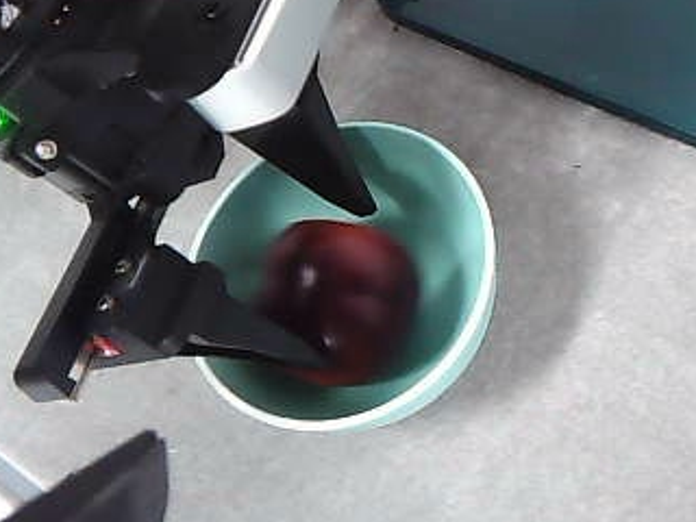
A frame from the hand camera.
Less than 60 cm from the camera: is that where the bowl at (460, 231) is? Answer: yes
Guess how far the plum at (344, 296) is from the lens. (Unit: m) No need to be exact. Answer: It's 0.35 m away.
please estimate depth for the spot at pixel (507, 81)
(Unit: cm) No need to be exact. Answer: Looks like 42 cm.
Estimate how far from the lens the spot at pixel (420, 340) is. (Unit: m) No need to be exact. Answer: Somewhere near 0.37 m.
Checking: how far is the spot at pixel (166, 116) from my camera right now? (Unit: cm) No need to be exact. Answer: About 28 cm.
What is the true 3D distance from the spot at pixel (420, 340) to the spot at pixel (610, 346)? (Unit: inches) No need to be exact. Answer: Just about 3 in.
